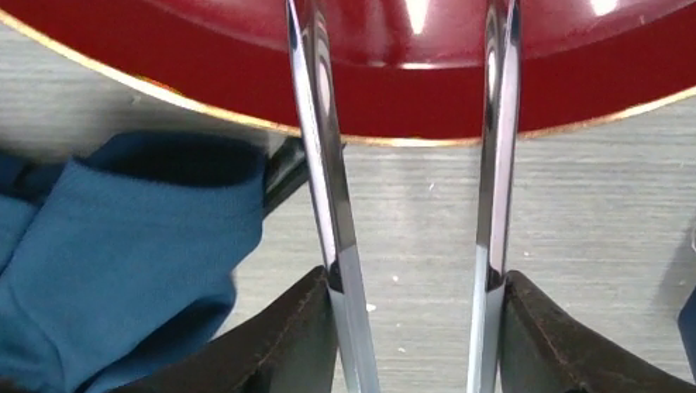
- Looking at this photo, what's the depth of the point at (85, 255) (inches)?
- 8.6 inches
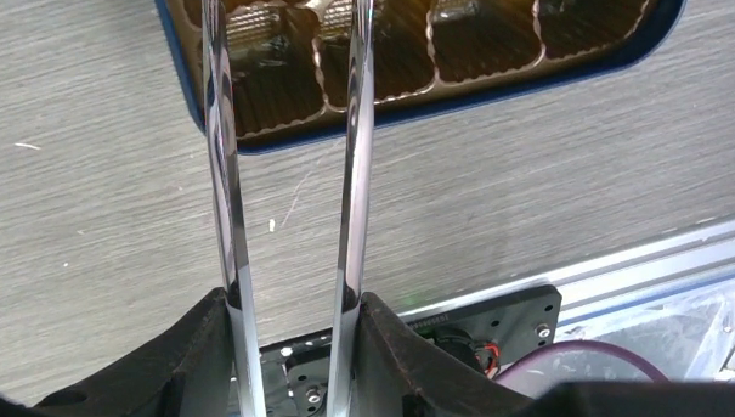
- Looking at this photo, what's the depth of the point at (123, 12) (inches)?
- 8.0 inches
